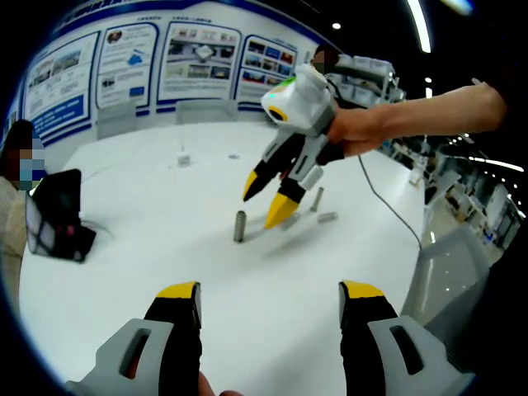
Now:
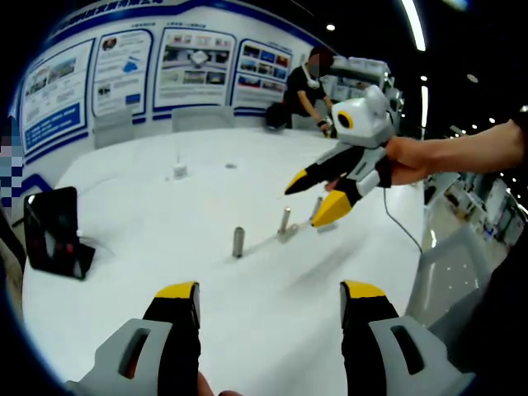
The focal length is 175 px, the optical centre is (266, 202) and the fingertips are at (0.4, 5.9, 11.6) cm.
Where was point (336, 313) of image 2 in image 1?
[334, 311]
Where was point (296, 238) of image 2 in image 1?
[297, 225]
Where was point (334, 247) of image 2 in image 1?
[334, 236]
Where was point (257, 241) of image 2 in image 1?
[258, 226]
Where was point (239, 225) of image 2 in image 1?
[241, 209]
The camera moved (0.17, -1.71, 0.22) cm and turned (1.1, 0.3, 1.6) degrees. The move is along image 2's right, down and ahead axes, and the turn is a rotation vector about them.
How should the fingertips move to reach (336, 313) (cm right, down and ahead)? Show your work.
In image 1: (334, 311)
Lens distortion: too large to triangulate
Depth by eye: about 20.0 cm
Right of the camera: about 9.9 cm
Down from the camera: about 15.9 cm
Offset = (right, down, depth) - fingertips = (9.9, 15.9, 20.0) - (0.4, 5.9, 11.6) = (9.5, 10.0, 8.4) cm
Between the fingers? no
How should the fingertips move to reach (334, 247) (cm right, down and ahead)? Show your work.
In image 1: (334, 236)
Lens distortion: small
With the camera's turn undone = (334, 236) rotated by (-1.1, -0.3, -1.6) degrees = (334, 238)
Parallax in y = 238 - 247 = -9 px, too small to triangulate
Depth by eye: about 31.7 cm
Right of the camera: about 13.2 cm
Down from the camera: about 8.8 cm
Offset = (right, down, depth) - fingertips = (13.2, 8.8, 31.7) - (0.4, 5.9, 11.6) = (12.8, 2.9, 20.1) cm
Between the fingers? no
